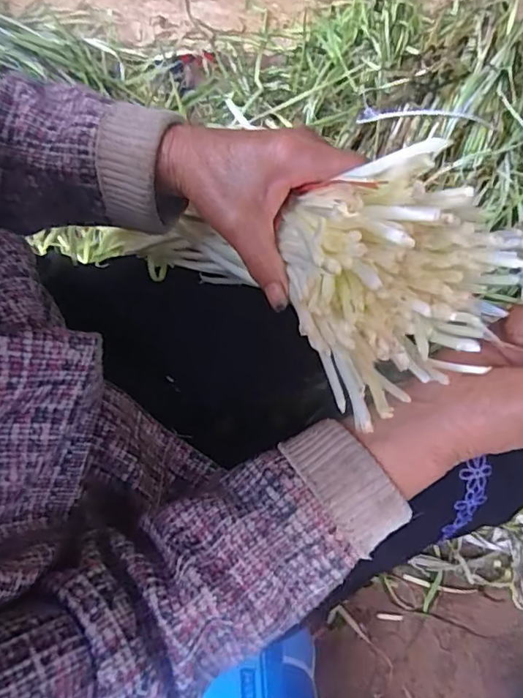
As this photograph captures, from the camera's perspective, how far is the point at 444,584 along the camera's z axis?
2.130 ft

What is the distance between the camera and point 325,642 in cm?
62.2

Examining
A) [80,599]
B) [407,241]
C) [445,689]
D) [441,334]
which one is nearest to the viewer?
[407,241]

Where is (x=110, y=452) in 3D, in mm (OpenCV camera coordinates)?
(-104, 71, 372)

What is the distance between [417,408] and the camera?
0.288 meters

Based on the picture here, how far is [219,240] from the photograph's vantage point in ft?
1.241

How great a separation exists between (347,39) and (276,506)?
0.925 m

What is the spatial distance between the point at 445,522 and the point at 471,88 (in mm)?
597

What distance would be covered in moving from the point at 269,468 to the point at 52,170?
0.725 ft

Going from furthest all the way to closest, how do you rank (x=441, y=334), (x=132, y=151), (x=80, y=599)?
(x=132, y=151) → (x=441, y=334) → (x=80, y=599)

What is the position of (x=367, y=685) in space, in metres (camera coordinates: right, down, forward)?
(0.119, 0.377, 0.601)

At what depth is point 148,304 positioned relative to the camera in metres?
0.818

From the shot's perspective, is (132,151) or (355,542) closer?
(355,542)

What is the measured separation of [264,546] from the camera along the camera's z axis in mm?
276

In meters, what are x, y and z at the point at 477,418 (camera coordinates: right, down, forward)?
(0.111, 0.036, 0.275)

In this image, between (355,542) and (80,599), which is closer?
(80,599)

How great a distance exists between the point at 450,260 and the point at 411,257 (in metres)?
0.021

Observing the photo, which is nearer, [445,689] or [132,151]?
[132,151]

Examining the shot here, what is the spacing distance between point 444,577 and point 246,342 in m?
0.419

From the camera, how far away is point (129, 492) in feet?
1.232

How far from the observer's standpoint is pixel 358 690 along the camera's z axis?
0.599 metres

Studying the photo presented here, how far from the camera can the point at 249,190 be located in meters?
0.298

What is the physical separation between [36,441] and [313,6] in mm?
1112
